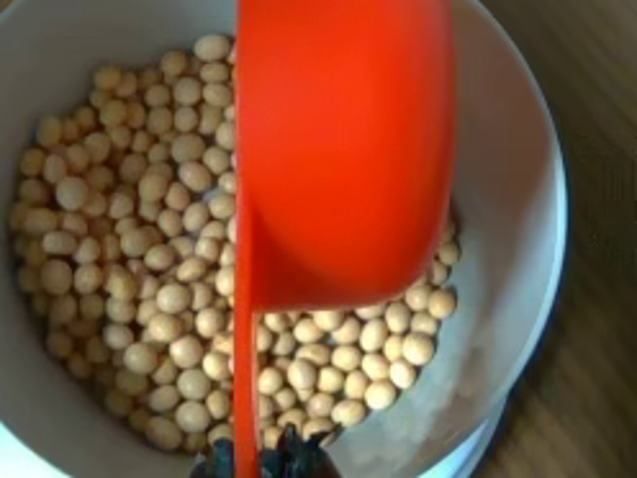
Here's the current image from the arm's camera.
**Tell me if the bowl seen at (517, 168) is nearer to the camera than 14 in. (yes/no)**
yes

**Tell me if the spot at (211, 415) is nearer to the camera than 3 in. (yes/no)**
no

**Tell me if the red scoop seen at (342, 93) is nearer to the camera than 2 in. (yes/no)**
no

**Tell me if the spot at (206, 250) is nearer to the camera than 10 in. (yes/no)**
yes

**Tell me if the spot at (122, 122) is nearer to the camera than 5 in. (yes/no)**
no

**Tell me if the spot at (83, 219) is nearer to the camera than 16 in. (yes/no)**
yes

